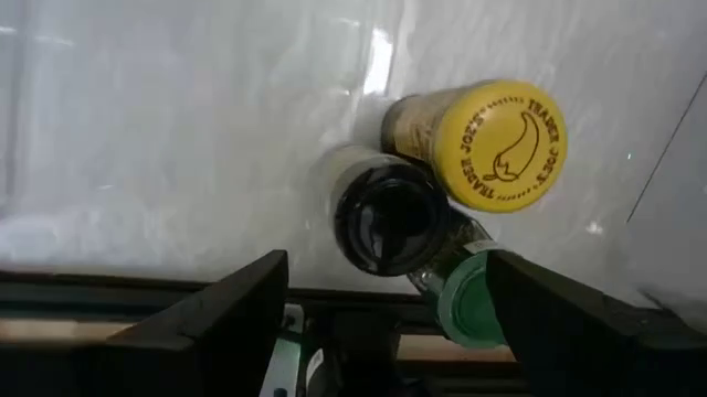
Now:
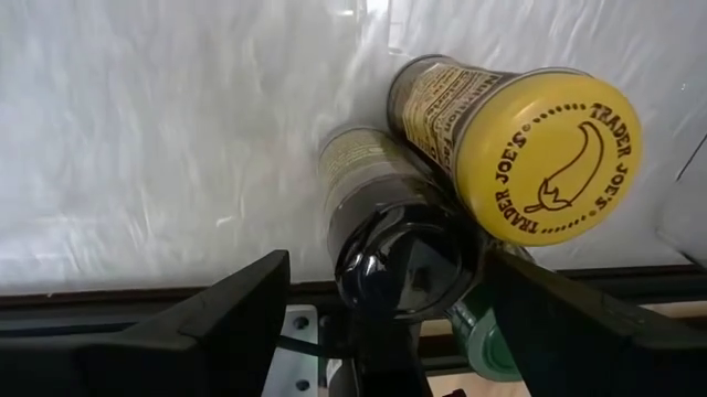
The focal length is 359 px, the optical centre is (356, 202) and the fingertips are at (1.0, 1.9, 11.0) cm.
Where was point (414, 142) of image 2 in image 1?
[402, 151]
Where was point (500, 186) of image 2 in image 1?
[464, 156]
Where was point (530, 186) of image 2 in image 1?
[487, 159]
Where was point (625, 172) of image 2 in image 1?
[556, 155]
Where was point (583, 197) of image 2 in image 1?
[527, 173]
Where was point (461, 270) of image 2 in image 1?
[436, 222]
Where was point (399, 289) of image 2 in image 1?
[384, 237]
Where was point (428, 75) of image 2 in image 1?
[415, 101]
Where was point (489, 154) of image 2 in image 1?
[456, 130]
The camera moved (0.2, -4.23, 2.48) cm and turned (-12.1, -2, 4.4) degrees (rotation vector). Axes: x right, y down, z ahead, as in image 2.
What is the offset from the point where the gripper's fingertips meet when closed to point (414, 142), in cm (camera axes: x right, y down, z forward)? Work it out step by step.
In image 1: (402, 151)
Lens distortion: small
Without the rotation = (402, 151) rotated by (12.1, 2, -4.4) degrees = (410, 65)
Disparity in y = 65 - 142 = -77 px
Pixels from centre = 65 - 202 = -137 px
Depth = (focal length * move down - pixels from centre * move ahead) / disparity = (359 * (-4.23) - (-137) * 2.48) / (-77) = (-1518.57 - (-339.76)) / (-77) = -1178.81 / (-77) = 15.3 cm
Right of the camera = (x - centre x) * depth / focal length = (414 - 356) * 15.3 / 359 = 2.5 cm
Down from the camera = (y - centre y) * depth / focal length = (142 - 202) * 15.3 / 359 = -2.6 cm
Offset = (right, down, depth) - fingertips = (2.5, -2.6, 15.3) - (1.0, 1.9, 11.0) = (1.5, -4.5, 4.3) cm
Would the fingertips close on that exact spot? no
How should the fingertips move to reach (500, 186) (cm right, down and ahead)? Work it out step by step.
In image 1: (464, 156)
Lens distortion: small
Without the rotation = (464, 156) rotated by (12.1, 2, -4.4) degrees = (477, 65)
Disparity in y = 65 - 186 = -121 px
Pixels from centre = 65 - 202 = -137 px
Depth = (focal length * move down - pixels from centre * move ahead) / disparity = (359 * (-4.23) - (-137) * 2.48) / (-121) = (-1518.57 - (-339.76)) / (-121) = -1178.81 / (-121) = 9.7 cm
Right of the camera = (x - centre x) * depth / focal length = (500 - 356) * 9.7 / 359 = 3.9 cm
Down from the camera = (y - centre y) * depth / focal length = (186 - 202) * 9.7 / 359 = -0.4 cm
Offset = (right, down, depth) - fingertips = (3.9, -0.4, 9.7) - (1.0, 1.9, 11.0) = (2.9, -2.3, -1.3) cm
Would the fingertips close on that exact spot? no
